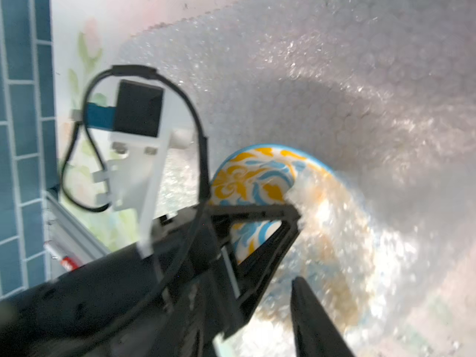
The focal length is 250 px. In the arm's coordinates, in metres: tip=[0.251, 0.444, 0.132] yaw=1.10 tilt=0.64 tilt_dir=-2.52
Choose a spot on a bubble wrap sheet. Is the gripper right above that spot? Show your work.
Bubble wrap sheet: pixel (398, 63)
Spot straight below the gripper: (325, 188)
Error right in the image ~ 0.039 m
Error up in the image ~ 0.084 m
Image right, in the arm's axes = (cos(yaw), sin(yaw)) = (cos(1.10), sin(1.10)) = (0.454, 0.891)
Image up, in the arm's axes = (-sin(yaw), cos(yaw)) = (-0.891, 0.454)
Move = error right * image right + error up * image up = 0.039 * (0.454, 0.891) + 0.084 * (-0.891, 0.454) = (-0.057, 0.073) m
Target = tip + move = (0.251, 0.444) + (-0.057, 0.073) = (0.194, 0.517) m
Length of the move = sqrt((-0.057)**2 + 0.073**2) = 0.093 m
Lined up (within 0.02 m)? 0.093 >= 0.02, so no
